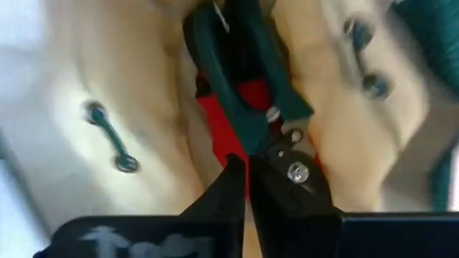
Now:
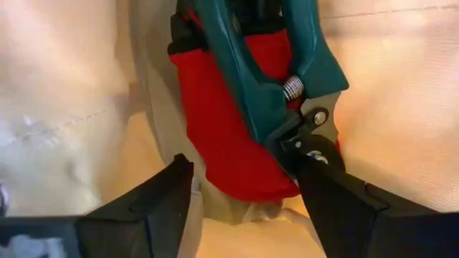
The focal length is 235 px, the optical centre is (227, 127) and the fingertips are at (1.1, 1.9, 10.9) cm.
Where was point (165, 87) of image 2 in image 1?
[199, 117]
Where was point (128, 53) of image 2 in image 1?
[174, 96]
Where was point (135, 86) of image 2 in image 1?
[180, 116]
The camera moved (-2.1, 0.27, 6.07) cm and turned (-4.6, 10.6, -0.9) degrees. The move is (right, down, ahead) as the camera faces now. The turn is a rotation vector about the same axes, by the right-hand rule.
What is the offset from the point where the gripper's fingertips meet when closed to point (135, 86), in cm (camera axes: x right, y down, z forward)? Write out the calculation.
Match in image 1: (180, 116)
Lens distortion: small
Corrected for the turn = (180, 116) rotated by (4.6, -10.6, 0.9) degrees = (132, 95)
Shift in y = 95 - 86 = 9 px, too small to triangulate
Depth ≈ 13.0 cm
Right of the camera = (x - centre x) × depth / focal length = (135 - 227) × 13.0 / 235 = -5.1 cm
Down from the camera = (y - centre y) × depth / focal length = (86 - 127) × 13.0 / 235 = -2.3 cm
From the fingertips = (right, down, depth) - fingertips = (-5.1, -2.3, 13.0) - (1.1, 1.9, 10.9) = (-6.2, -4.2, 2.1) cm
If I closed now, would that point be between the fingertips? no
